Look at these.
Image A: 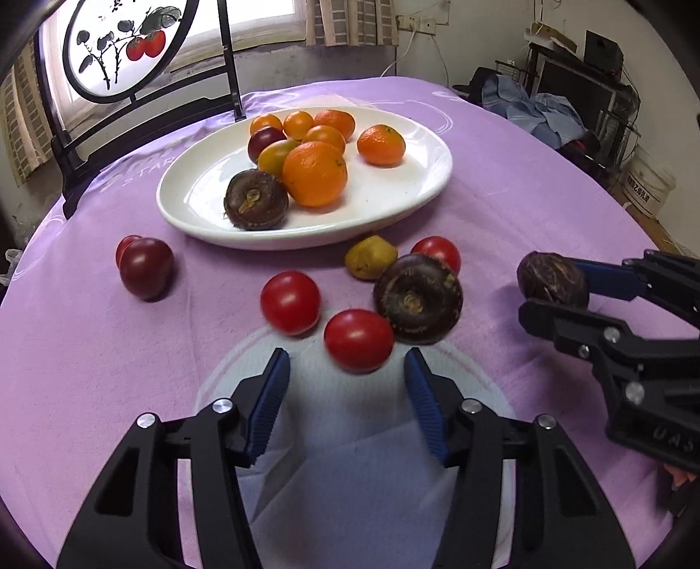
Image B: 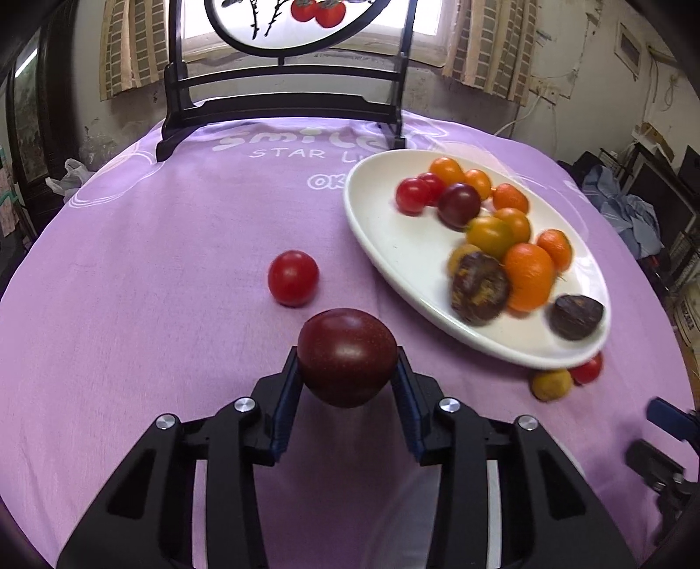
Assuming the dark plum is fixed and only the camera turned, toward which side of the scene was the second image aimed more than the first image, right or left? Left
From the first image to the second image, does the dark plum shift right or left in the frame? Right
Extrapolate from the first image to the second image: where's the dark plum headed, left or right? Right
